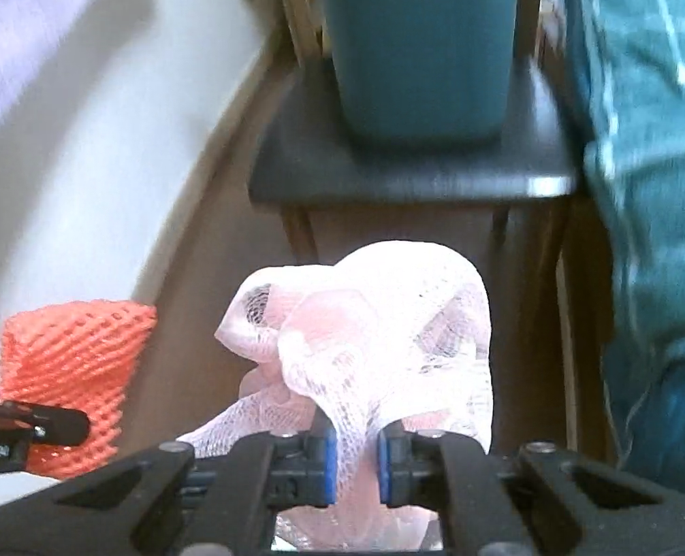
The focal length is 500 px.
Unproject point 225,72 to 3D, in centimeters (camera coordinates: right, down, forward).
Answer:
(-32.6, -57.2, 130.3)

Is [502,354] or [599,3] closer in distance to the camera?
[599,3]

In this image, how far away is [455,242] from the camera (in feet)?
3.448

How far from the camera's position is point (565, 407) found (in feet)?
2.606

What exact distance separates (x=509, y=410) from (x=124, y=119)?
0.891 m

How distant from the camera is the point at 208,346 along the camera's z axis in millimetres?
990

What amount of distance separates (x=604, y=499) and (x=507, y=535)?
24 mm

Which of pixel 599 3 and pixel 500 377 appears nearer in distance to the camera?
pixel 599 3

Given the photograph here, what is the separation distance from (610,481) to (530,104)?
62.1cm

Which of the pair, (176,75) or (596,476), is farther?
(176,75)

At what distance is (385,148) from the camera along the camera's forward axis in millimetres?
576

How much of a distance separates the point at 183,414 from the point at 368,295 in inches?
34.36

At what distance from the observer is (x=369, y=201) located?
55.2cm

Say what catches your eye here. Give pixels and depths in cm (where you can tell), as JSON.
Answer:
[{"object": "orange net", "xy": [73, 366]}, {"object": "pink mesh net", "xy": [369, 333]}, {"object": "teal bin", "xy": [417, 12], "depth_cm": 42.7}, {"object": "dark chair seat", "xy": [409, 176], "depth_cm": 55.2}]

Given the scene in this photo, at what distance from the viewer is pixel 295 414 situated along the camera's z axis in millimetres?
127

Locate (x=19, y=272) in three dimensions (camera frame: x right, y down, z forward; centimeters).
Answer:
(-49.0, -1.1, 65.6)

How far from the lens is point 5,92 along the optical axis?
0.410 m

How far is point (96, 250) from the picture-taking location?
84.7 cm
